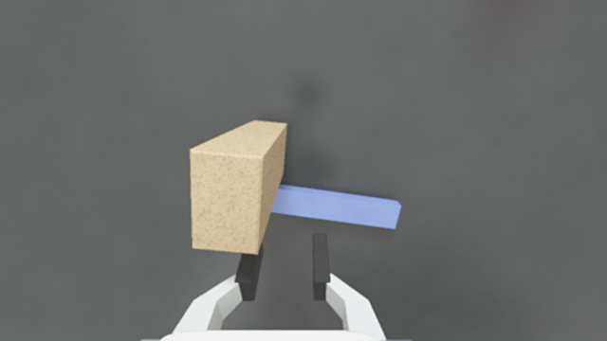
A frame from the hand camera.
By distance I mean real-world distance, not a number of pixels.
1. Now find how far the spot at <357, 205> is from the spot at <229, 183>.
12.8 cm
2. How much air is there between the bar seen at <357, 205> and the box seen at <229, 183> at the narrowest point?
0.9 cm
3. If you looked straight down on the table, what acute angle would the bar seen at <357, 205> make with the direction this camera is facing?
84°
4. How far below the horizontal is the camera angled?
74°
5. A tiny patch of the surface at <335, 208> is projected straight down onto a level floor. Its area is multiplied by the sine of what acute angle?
90°
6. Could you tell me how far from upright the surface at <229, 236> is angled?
90°
